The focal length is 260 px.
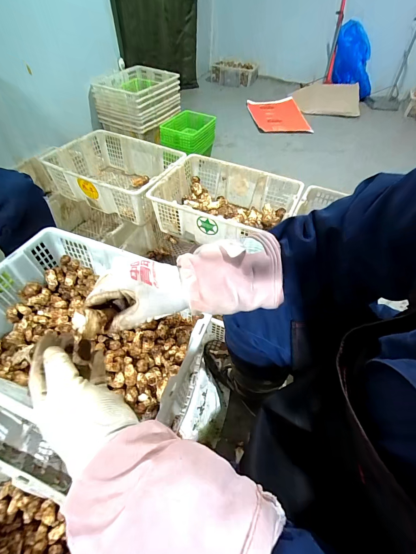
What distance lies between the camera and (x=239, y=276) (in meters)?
0.332

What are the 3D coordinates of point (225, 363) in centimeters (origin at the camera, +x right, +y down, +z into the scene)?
(5.2, 25.4, 76.5)

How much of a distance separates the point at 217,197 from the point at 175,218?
1.011 feet

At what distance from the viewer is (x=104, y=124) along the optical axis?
1762mm

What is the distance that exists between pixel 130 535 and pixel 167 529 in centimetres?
2.6

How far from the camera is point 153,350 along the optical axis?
0.600 metres

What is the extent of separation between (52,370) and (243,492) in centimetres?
20.6

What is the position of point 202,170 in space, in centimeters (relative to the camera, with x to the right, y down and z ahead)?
(-2.3, -45.3, 110.1)

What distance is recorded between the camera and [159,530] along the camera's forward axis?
16.8cm

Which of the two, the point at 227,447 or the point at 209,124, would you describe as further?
the point at 209,124

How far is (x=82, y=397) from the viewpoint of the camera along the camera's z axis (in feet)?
0.779

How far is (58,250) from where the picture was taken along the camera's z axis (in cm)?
67.4

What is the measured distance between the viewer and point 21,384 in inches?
20.95

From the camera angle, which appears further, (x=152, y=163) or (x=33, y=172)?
(x=33, y=172)

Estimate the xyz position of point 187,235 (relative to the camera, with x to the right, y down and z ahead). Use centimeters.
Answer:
(-7.8, -15.3, 96.8)

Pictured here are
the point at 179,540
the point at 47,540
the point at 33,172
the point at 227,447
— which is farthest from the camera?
the point at 33,172

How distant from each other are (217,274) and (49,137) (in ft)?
5.669

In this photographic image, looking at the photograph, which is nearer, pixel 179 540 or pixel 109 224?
pixel 179 540

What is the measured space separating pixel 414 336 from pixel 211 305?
218 mm

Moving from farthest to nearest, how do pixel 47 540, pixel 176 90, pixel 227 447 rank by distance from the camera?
pixel 176 90 → pixel 227 447 → pixel 47 540

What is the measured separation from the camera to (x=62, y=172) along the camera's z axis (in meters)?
0.989

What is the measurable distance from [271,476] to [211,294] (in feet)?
0.694

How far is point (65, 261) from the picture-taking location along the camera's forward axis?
674mm
